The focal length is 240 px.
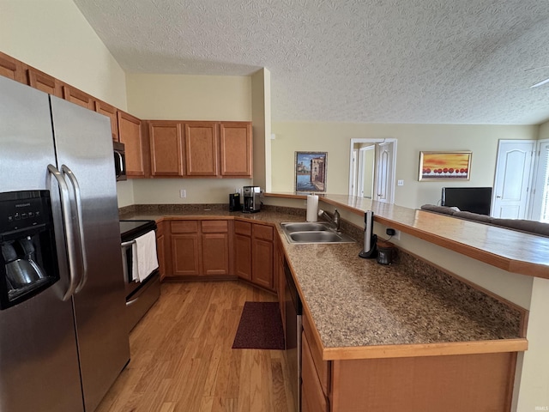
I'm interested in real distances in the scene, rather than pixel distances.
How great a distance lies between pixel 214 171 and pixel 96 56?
1.77 meters

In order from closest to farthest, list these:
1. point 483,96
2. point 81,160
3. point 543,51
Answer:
point 81,160 → point 543,51 → point 483,96

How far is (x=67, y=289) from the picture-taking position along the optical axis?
1138 mm

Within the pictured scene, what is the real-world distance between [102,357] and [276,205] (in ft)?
7.79

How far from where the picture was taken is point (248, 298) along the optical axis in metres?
2.72

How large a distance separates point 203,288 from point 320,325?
247 centimetres

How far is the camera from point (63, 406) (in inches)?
44.6

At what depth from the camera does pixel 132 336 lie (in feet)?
6.78

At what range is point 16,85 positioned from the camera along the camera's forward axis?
932 millimetres

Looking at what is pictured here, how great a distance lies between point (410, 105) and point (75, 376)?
5.37 m

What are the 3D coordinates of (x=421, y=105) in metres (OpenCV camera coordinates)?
(2.66, -1.82, 4.32)

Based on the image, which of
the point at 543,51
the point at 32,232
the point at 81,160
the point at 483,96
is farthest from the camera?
the point at 483,96

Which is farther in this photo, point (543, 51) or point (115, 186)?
point (543, 51)

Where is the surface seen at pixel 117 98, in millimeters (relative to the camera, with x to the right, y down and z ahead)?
(-2036, -1400, 3102)

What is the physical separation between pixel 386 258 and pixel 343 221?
817 mm

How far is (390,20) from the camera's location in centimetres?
251

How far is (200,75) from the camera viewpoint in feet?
11.0

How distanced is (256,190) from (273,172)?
1.81 metres

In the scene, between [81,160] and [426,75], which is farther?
[426,75]

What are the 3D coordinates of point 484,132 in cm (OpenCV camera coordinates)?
(453, -159, 516)

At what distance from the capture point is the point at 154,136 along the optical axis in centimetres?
318

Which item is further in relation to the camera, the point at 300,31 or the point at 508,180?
the point at 508,180

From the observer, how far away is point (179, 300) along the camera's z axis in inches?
105
